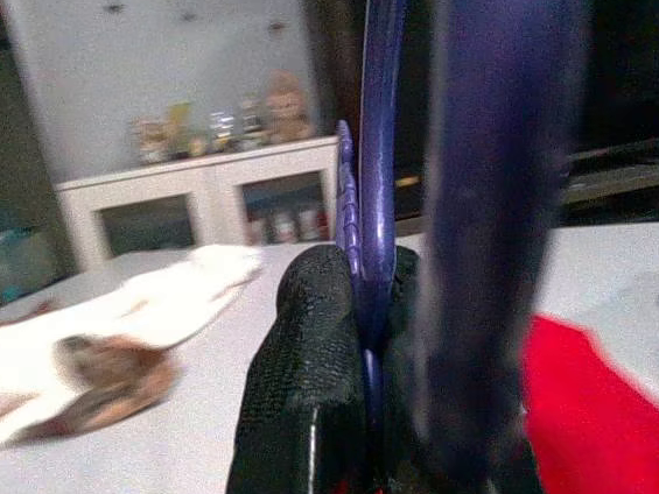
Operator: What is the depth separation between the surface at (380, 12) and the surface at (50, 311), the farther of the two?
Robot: Around 59.3 centimetres.
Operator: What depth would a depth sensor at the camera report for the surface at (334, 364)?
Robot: Around 6.1 centimetres.
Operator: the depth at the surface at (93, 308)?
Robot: Around 67.3 centimetres.
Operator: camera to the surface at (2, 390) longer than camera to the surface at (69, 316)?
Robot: No.
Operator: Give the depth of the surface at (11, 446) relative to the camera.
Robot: Around 39.5 centimetres.
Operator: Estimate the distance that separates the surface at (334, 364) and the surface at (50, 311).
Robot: Around 73.9 centimetres.
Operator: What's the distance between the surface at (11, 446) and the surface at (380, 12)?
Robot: Around 46.9 centimetres.
